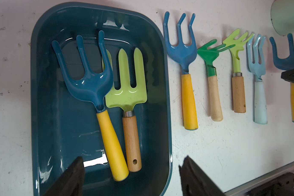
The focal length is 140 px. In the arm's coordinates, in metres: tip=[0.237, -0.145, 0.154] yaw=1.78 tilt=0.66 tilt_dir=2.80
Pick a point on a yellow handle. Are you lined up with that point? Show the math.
Yellow handle: pixel (112, 145)
Spot straight below the gripper: (99, 127)
Gap right in the image ≈ 0.019 m
Gap up in the image ≈ -0.026 m
Image right, in the arm's axes = (cos(yaw), sin(yaw)) = (cos(1.78), sin(1.78)) = (-0.208, 0.978)
Image up, in the arm's axes = (-sin(yaw), cos(yaw)) = (-0.978, -0.208)
Move = gap right · image right + gap up · image up = 0.019 · (-0.208, 0.978) + (-0.026) · (-0.978, -0.208) = (0.021, 0.024) m
Target = tip + move = (0.237, -0.145) + (0.021, 0.024) = (0.258, -0.121) m
Length of the move = √(0.021² + 0.024²) = 0.032 m
Lined up (within 0.02 m)? 0.032 ≥ 0.02, so no
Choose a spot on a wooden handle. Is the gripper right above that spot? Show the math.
Wooden handle: pixel (132, 142)
Spot straight below the gripper: (99, 127)
Gap right in the image ≈ 0.049 m
Gap up in the image ≈ -0.023 m
Image right, in the arm's axes = (cos(yaw), sin(yaw)) = (cos(1.78), sin(1.78)) = (-0.208, 0.978)
Image up, in the arm's axes = (-sin(yaw), cos(yaw)) = (-0.978, -0.208)
Move = gap right · image right + gap up · image up = 0.049 · (-0.208, 0.978) + (-0.023) · (-0.978, -0.208) = (0.012, 0.053) m
Target = tip + move = (0.237, -0.145) + (0.012, 0.053) = (0.249, -0.092) m
Length of the move = √(0.012² + 0.053²) = 0.054 m
Lined up (within 0.02 m)? 0.054 ≥ 0.02, so no
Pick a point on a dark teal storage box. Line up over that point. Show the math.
Dark teal storage box: pixel (59, 135)
Spot straight below the gripper: (99, 127)
Gap right in the image ≈ -0.054 m
Gap up in the image ≈ -0.009 m
Image right, in the arm's axes = (cos(yaw), sin(yaw)) = (cos(1.78), sin(1.78)) = (-0.208, 0.978)
Image up, in the arm's axes = (-sin(yaw), cos(yaw)) = (-0.978, -0.208)
Move = gap right · image right + gap up · image up = -0.054 · (-0.208, 0.978) + (-0.009) · (-0.978, -0.208) = (0.020, -0.051) m
Target = tip + move = (0.237, -0.145) + (0.020, -0.051) = (0.257, -0.196) m
Length of the move = √(0.020² + (-0.051)²) = 0.055 m
Lined up before moving (within 0.02 m)? 0.055 ≥ 0.02, so no
